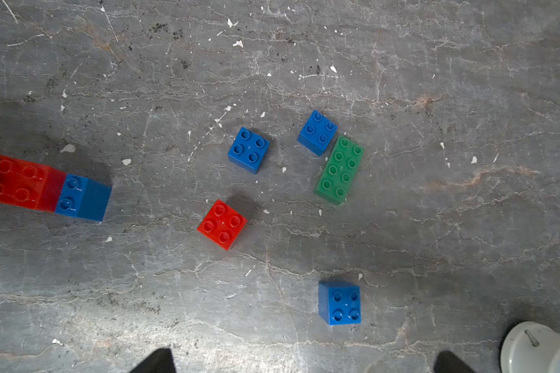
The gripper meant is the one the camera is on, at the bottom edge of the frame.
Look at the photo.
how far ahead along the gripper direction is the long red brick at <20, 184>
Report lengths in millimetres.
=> Roughly 118 millimetres.
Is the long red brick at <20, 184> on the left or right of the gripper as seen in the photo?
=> Left, I think.
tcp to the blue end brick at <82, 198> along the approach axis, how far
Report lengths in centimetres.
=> Looks like 13.6 centimetres.
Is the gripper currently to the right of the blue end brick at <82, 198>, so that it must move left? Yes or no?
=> yes
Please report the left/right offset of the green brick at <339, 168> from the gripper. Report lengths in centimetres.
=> Roughly 3.2 centimetres to the right.
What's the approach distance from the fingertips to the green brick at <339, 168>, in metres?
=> About 0.212 metres.
